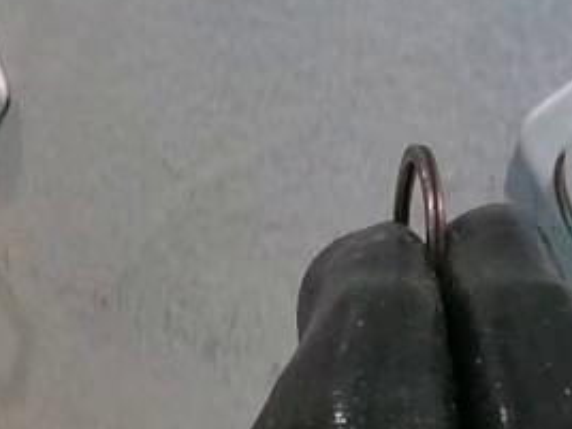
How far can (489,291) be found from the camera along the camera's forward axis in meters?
0.076

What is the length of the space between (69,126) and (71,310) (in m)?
0.052

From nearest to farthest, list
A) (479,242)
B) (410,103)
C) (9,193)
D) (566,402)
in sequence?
(566,402)
(479,242)
(410,103)
(9,193)

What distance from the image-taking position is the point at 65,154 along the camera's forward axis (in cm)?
25.2

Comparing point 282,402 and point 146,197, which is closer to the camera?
point 282,402

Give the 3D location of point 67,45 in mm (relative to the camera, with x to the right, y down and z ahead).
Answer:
(-60, -47, 248)

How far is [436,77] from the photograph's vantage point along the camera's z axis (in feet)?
0.512

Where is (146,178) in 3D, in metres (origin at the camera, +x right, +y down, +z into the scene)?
(-0.035, -0.009, 0.224)

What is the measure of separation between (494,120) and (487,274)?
72 mm

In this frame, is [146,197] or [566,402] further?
[146,197]

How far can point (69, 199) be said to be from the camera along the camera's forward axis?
0.251 meters

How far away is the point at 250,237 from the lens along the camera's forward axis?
0.195 meters

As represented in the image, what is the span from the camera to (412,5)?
0.524 ft

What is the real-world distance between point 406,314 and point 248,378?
0.132 meters

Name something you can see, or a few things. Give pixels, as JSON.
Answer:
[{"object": "metal key ring", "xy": [427, 180]}]

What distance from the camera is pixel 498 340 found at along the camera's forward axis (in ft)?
0.223

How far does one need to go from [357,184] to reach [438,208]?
39mm

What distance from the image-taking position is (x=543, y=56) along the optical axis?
14.0 cm
